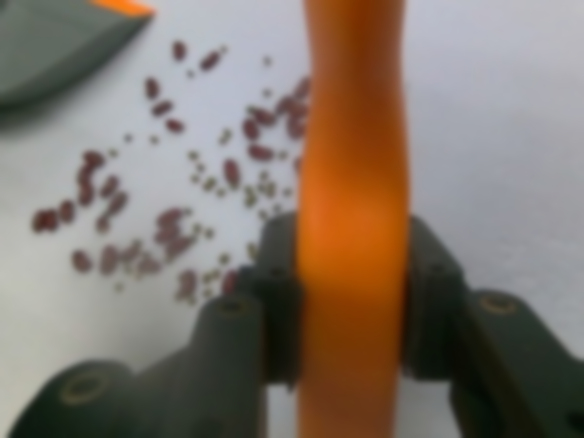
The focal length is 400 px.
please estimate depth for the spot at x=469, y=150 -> 205 millimeters
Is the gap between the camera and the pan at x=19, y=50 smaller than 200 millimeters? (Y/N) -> N
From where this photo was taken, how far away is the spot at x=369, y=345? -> 79 millimeters
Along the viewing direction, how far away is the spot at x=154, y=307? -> 220 millimeters
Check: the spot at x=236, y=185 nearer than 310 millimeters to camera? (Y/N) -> Y
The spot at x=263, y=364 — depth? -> 59 millimeters
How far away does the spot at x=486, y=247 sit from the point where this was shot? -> 184 millimeters
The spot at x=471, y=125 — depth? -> 210 millimeters
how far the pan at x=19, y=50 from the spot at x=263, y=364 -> 404 millimeters
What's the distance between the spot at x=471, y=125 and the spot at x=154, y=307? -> 199 millimeters
